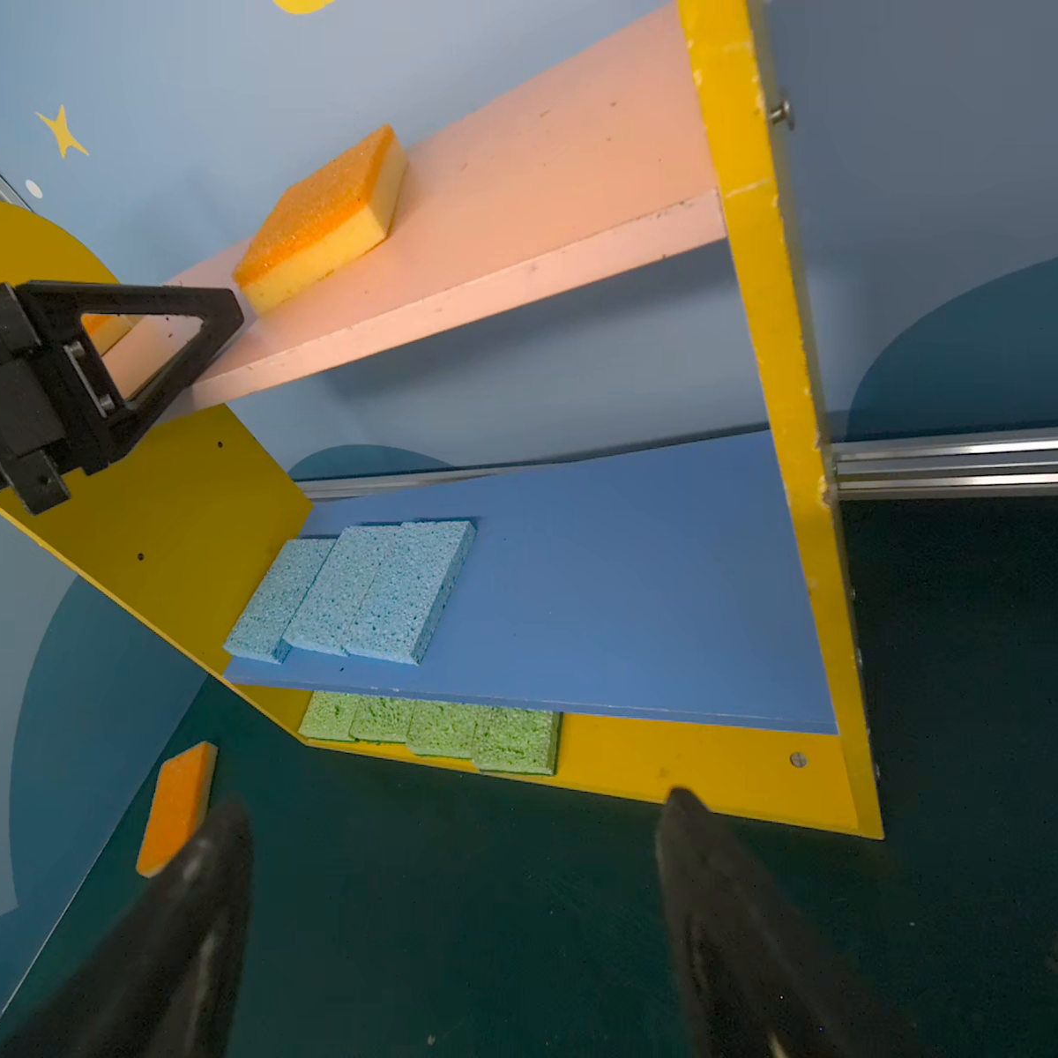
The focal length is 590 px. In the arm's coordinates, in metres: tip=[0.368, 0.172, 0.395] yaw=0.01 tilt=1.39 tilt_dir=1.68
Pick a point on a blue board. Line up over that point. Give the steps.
Blue board: pixel (646, 596)
Where the gripper would land: below the picture
Offset right in the picture ~ 0.027 m
Offset up in the picture ~ 0.217 m
Picture right, in the arm's axes = (cos(yaw), sin(yaw)) = (cos(0.01), sin(0.01)) = (1.000, 0.010)
Picture up, in the arm's axes = (-sin(yaw), cos(yaw)) = (-0.010, 1.000)
Move = offset right * picture right + offset up * picture up = 0.027 * (1.000, 0.010) + 0.217 * (-0.010, 1.000) = (0.025, 0.217) m
Target = tip + move = (0.368, 0.172) + (0.025, 0.217) = (0.393, 0.389) m
Length of the move = sqrt(0.025**2 + 0.217**2) = 0.218 m
Lined up before the move (within 0.02 m)? 0.218 >= 0.02, so no
